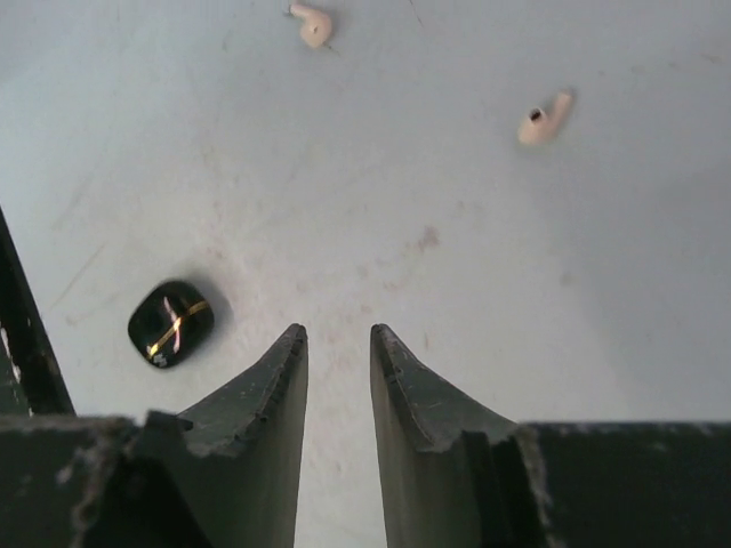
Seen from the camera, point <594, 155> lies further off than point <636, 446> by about 21.2 cm.
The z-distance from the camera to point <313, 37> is 27.3 cm.
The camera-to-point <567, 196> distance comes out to 24.9 cm.
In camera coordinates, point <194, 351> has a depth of 30.1 cm.
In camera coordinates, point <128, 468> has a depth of 3.7 cm.
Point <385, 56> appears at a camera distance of 26.8 cm.
